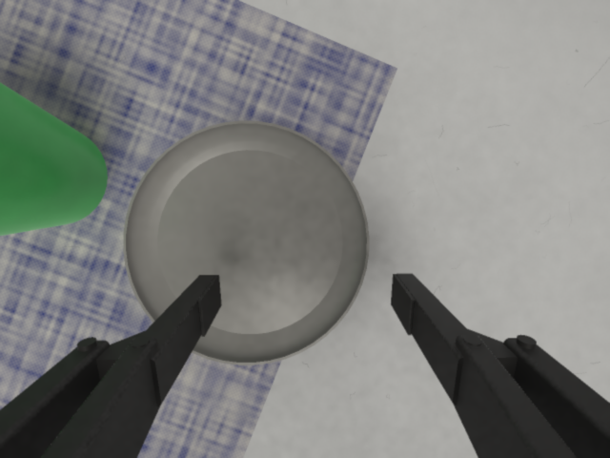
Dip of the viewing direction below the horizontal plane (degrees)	88
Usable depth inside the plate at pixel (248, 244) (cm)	1.1
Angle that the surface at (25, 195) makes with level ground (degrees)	83
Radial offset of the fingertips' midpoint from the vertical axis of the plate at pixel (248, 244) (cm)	3.7
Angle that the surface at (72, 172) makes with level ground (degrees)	83
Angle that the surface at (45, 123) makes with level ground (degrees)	82
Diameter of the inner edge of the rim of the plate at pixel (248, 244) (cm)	13.5
